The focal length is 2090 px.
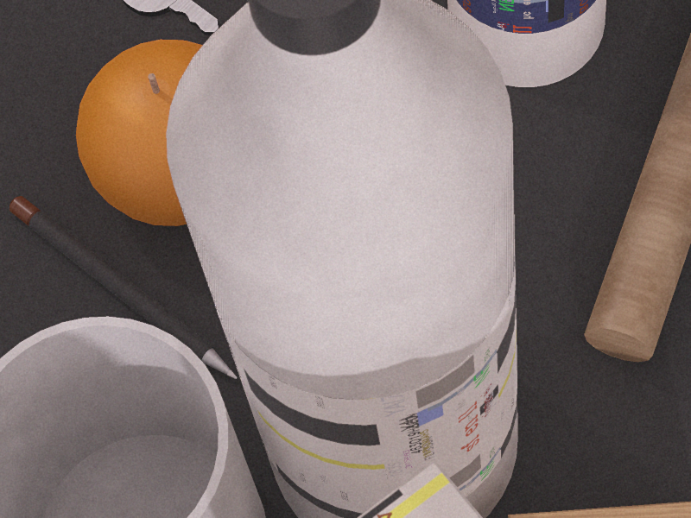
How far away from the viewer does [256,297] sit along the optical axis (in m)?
0.532

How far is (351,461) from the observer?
24.86 inches

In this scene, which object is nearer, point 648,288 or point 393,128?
point 393,128

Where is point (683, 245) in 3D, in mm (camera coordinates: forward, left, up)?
(742, -120, 5)

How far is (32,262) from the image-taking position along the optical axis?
2.563ft

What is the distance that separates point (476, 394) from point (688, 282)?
0.168 meters

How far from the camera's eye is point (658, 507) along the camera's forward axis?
68.1cm

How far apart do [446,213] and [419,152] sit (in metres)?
0.020

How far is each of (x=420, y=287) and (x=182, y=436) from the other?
23.6 cm

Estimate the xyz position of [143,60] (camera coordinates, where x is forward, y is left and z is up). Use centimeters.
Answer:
(74.3, 7.2, 7.1)

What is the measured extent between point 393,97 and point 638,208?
277 millimetres

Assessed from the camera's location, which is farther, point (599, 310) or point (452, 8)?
point (452, 8)

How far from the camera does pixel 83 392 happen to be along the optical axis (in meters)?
0.698

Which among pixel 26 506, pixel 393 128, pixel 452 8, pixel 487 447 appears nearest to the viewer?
pixel 393 128

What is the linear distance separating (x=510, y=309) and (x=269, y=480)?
0.166 meters

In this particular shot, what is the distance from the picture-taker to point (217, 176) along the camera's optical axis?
1.667ft

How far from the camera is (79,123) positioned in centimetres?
75.2

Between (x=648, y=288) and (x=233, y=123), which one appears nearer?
(x=233, y=123)

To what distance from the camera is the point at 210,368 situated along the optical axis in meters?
0.758

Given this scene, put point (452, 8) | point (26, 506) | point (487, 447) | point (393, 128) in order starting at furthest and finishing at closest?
point (452, 8)
point (26, 506)
point (487, 447)
point (393, 128)

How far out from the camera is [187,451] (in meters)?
0.741

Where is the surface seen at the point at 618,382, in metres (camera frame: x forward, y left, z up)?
(0.743, -0.097, -0.044)

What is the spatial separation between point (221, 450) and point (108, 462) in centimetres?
11.9
